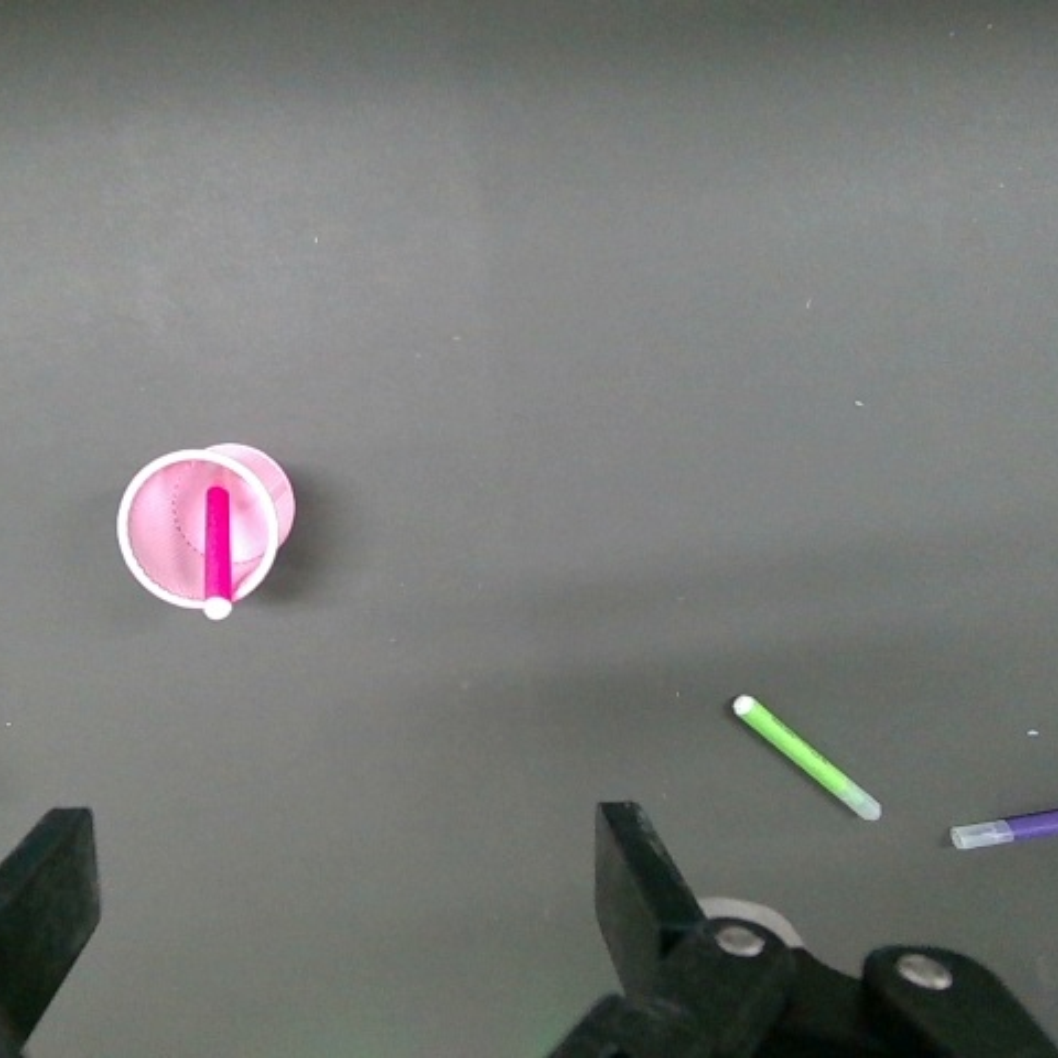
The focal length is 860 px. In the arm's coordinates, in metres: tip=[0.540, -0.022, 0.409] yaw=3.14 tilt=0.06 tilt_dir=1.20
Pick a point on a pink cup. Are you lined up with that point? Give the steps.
Pink cup: at (159, 532)
Where the gripper would land: (402, 539)
Offset right in the picture ≈ -0.147 m
Offset up in the picture ≈ 0.016 m
Picture right, in the arm's axes = (cos(yaw), sin(yaw)) = (cos(3.14), sin(3.14)) = (-1.000, 0.002)
Picture up, in the arm's axes = (-sin(yaw), cos(yaw)) = (-0.002, -1.000)
Move = offset right × picture right + offset up × picture up = -0.147 × (-1.000, 0.002) + 0.016 × (-0.002, -1.000) = (0.147, -0.016) m
New position = tip + move = (0.540, -0.022) + (0.147, -0.016) = (0.687, -0.038) m
Distance to move = √(0.147² + (-0.016)²) = 0.148 m
Lined up (within 0.02 m)? 0.148 ≥ 0.02, so no
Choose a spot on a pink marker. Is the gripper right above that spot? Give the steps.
Pink marker: at (217, 549)
Where the gripper would land: (402, 539)
Offset right in the picture ≈ -0.103 m
Offset up in the picture ≈ 0.010 m
Picture right, in the arm's axes = (cos(yaw), sin(yaw)) = (cos(3.14), sin(3.14)) = (-1.000, 0.002)
Picture up, in the arm's axes = (-sin(yaw), cos(yaw)) = (-0.002, -1.000)
Move = offset right × picture right + offset up × picture up = -0.103 × (-1.000, 0.002) + 0.010 × (-0.002, -1.000) = (0.103, -0.010) m
New position = tip + move = (0.540, -0.022) + (0.103, -0.010) = (0.643, -0.032) m
Distance to move = √(0.103² + (-0.010)²) = 0.103 m
Lined up (within 0.02 m)? 0.103 ≥ 0.02, so no
